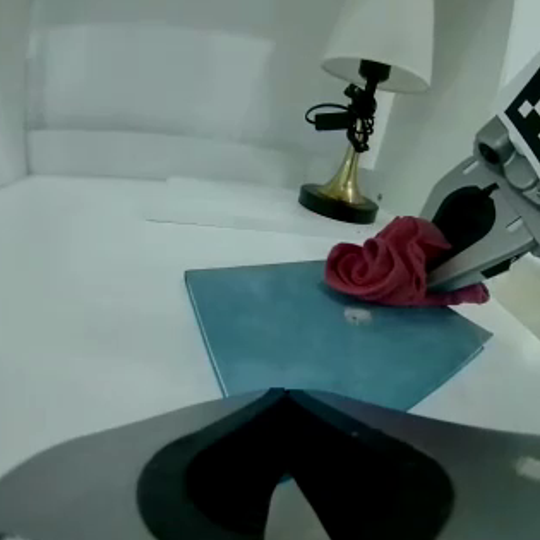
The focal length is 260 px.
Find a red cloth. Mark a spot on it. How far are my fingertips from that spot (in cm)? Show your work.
Where the fingertips would meet: at (297, 386), depth ≈ 11.0 cm
Red cloth: at (384, 271), depth ≈ 17.4 cm
Forward = object depth - fingertip depth = 17.4 - 11.0 = 6.4 cm
Right of the fingertips ≈ 6.6 cm
Down from the fingertips ≈ -5.1 cm
Distance = √(forward² + right² + down²) = √(6.4² + 6.6² + (-5.1)²) = 10.5 cm
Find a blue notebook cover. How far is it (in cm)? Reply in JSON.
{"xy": [273, 326], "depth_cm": 15.1}
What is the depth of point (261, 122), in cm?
42.7
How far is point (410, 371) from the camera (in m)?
0.14
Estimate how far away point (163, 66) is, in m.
0.34
